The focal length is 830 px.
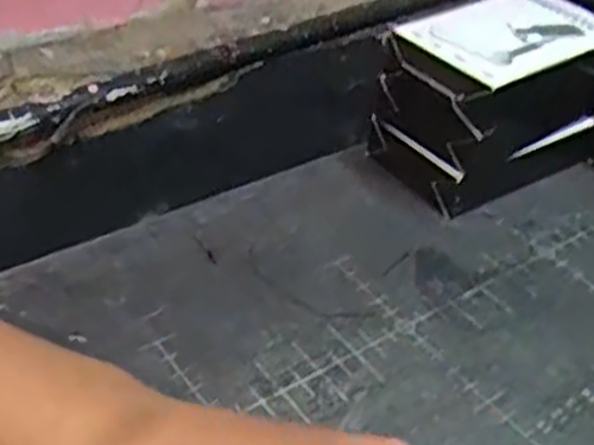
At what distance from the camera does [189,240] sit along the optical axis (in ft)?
1.33

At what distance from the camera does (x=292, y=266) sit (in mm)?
403

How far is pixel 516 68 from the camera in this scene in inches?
16.11

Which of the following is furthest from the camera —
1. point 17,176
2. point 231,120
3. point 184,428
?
point 231,120

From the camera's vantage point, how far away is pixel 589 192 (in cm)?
47.8

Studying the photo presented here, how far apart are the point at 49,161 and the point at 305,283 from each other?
0.41m

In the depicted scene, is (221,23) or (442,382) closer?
(442,382)

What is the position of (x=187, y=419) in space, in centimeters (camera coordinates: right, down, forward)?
(-3.2, 5.8, 24.5)

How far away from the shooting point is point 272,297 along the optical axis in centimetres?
38.4

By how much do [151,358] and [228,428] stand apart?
0.11 metres

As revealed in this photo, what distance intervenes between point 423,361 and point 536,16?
8.34 inches

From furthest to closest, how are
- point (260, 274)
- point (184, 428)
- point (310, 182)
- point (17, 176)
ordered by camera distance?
point (17, 176)
point (310, 182)
point (260, 274)
point (184, 428)

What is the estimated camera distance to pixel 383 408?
34.4cm

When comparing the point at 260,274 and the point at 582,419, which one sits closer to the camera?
the point at 582,419

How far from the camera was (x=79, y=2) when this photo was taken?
80.5cm

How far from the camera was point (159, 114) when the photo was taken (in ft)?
2.53

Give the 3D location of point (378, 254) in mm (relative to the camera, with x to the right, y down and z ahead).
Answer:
(41, 16, 418)

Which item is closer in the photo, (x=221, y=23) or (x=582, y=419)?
(x=582, y=419)

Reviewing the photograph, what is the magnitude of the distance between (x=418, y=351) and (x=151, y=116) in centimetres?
46.6

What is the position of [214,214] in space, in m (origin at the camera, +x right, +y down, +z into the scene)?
(-0.042, -0.004, 0.421)

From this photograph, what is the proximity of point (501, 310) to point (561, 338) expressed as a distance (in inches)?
1.15

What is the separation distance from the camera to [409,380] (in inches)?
13.98

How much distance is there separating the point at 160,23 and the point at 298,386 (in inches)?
22.65
